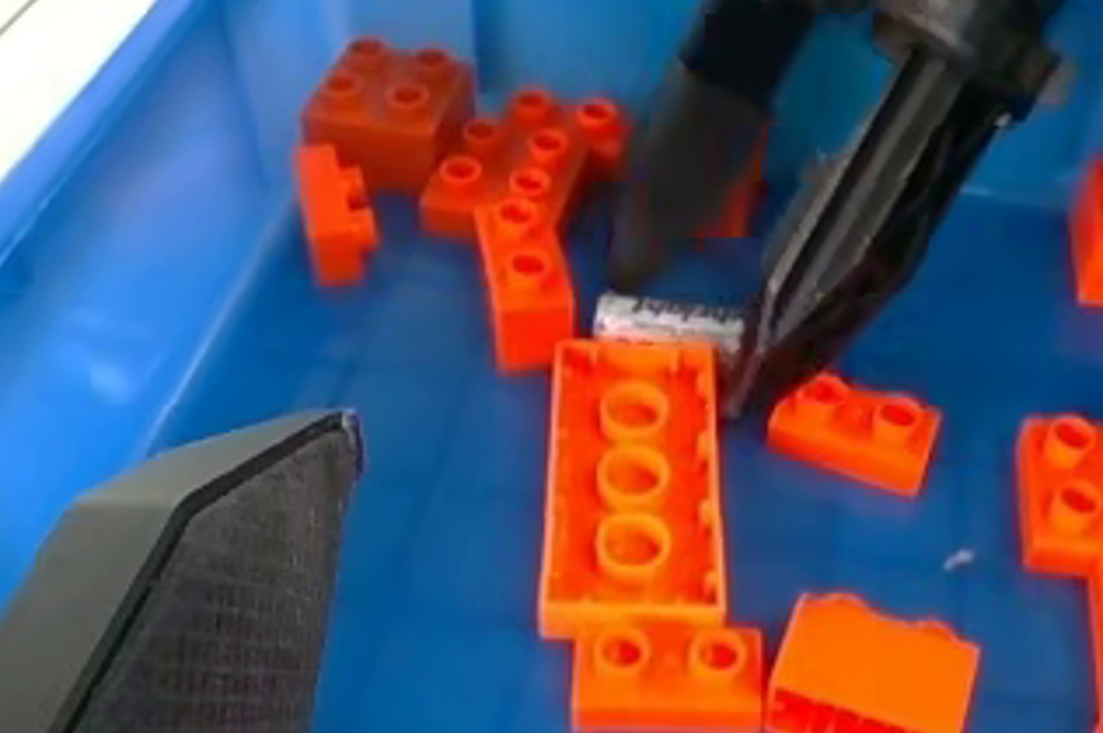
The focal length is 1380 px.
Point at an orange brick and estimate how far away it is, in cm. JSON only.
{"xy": [870, 438], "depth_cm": 26.1}
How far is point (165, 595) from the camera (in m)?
0.070
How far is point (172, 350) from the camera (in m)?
0.268
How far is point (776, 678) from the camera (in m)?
0.220
